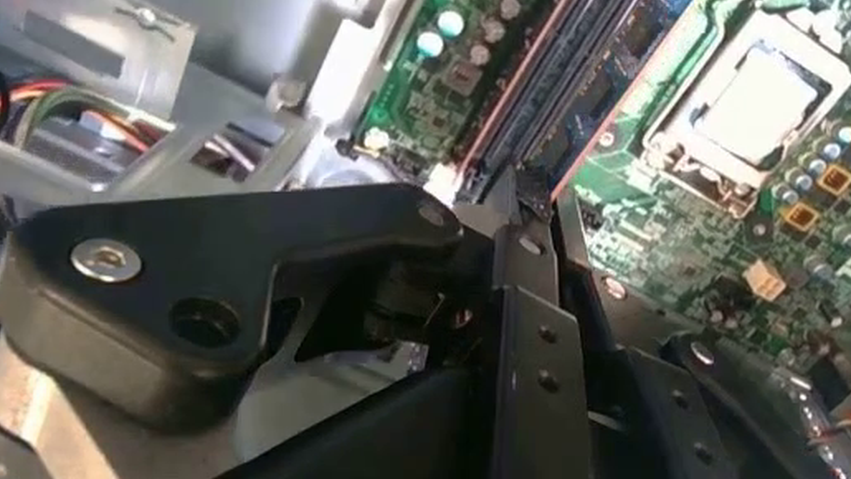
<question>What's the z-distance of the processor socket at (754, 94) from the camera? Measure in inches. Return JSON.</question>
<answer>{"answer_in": 9.0}</answer>
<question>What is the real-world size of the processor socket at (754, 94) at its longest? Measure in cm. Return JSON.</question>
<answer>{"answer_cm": 6.6}</answer>
